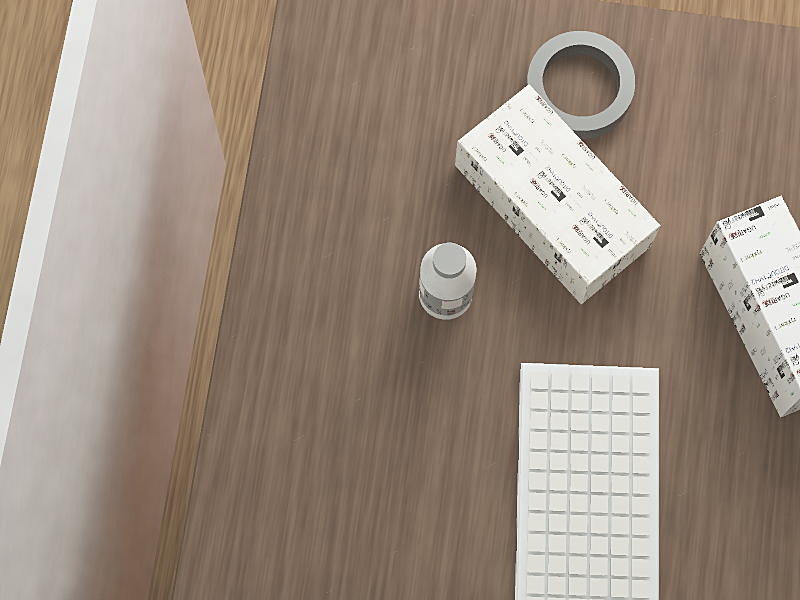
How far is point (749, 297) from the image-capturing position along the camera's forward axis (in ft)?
5.357

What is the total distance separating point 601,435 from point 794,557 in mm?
208

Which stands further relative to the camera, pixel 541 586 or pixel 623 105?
pixel 623 105

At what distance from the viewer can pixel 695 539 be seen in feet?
5.427

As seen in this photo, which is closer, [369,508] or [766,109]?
[369,508]

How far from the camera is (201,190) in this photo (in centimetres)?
227.8

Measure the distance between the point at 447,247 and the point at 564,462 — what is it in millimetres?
230

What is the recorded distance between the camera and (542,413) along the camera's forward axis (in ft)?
5.474

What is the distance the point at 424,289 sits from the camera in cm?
165.4

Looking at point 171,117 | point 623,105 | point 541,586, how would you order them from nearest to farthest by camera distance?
1. point 541,586
2. point 623,105
3. point 171,117

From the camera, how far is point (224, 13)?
2530mm

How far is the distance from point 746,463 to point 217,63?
112.5cm

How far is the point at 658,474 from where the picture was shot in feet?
5.438

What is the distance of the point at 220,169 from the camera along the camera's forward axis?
2.421 metres

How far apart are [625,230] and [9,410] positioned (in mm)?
590

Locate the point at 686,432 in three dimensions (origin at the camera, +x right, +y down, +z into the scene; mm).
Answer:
(268, 124, 1682)

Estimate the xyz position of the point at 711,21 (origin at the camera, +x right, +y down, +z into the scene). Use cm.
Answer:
(31.2, -27.9, 179.8)

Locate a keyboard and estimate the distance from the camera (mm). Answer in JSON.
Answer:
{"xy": [587, 483], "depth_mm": 1651}
